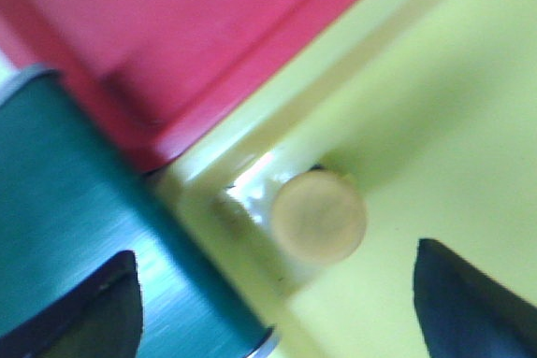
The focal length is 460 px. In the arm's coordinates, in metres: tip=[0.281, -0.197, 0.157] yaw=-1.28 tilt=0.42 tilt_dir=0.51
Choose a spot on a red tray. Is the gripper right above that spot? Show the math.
Red tray: at (166, 32)
Where the gripper would land: (298, 243)
Gap right in the picture ≈ -0.076 m
Gap up in the picture ≈ 0.109 m
Picture right, in the arm's axes = (cos(yaw), sin(yaw)) = (cos(-1.28), sin(-1.28)) = (0.287, -0.958)
Picture up, in the arm's axes = (-sin(yaw), cos(yaw)) = (0.958, 0.287)
Move = gap right × picture right + gap up × picture up = -0.076 × (0.287, -0.958) + 0.109 × (0.958, 0.287) = (0.083, 0.104) m
Goal = tip + move = (0.281, -0.197) + (0.083, 0.104) = (0.364, -0.093) m
Distance to move = √(0.083² + 0.104²) = 0.133 m
Lined up (within 0.02 m)? 0.133 ≥ 0.02, so no
